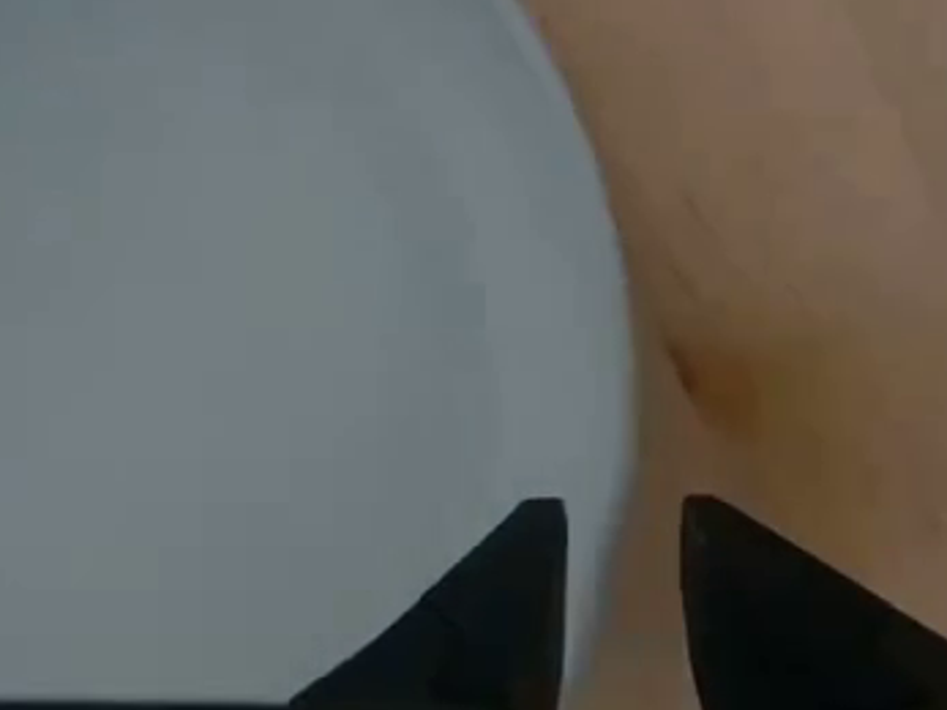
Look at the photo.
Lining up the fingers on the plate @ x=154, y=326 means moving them 81 mm left and 13 mm up.
